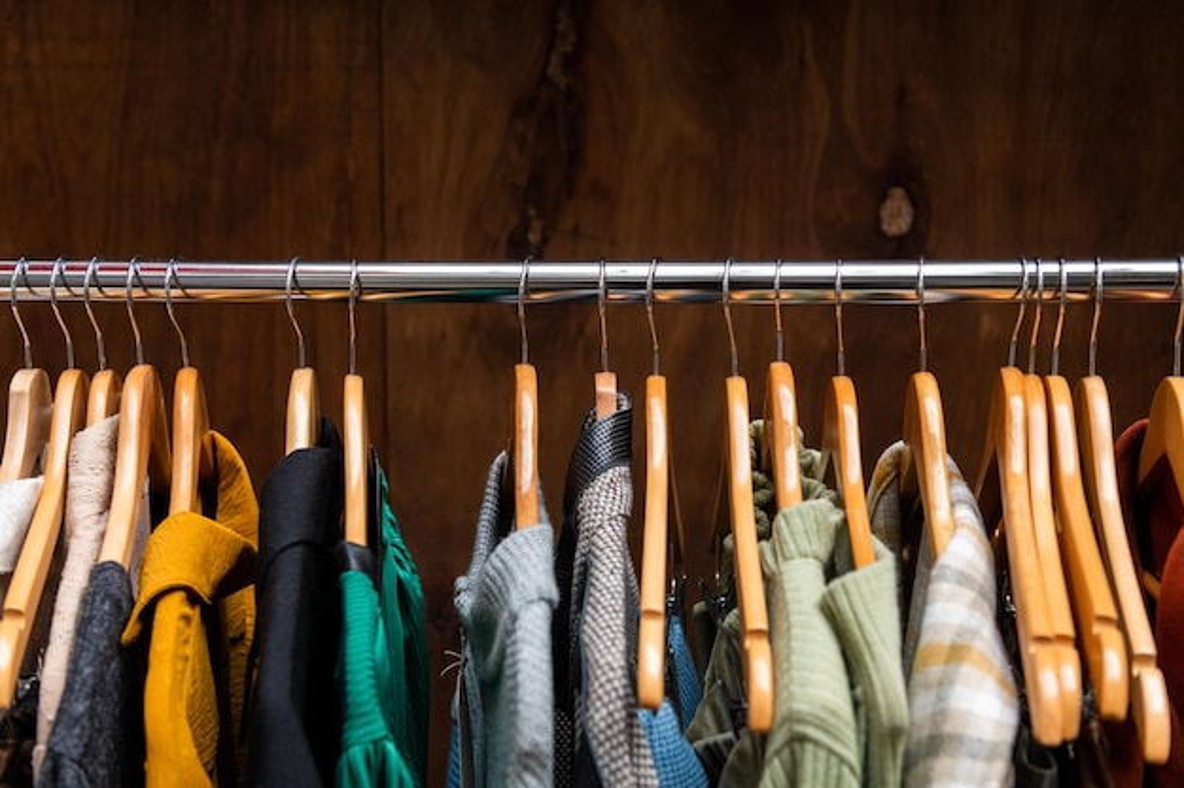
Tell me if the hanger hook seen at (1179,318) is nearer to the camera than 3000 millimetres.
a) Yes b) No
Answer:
a) Yes
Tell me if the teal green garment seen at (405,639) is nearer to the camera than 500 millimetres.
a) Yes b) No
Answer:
b) No
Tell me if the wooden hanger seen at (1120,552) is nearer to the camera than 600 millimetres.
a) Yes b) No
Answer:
b) No
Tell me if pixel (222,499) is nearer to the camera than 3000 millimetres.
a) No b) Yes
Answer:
b) Yes
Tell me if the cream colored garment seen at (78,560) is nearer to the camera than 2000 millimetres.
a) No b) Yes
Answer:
b) Yes
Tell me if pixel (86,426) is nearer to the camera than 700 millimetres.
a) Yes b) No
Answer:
b) No
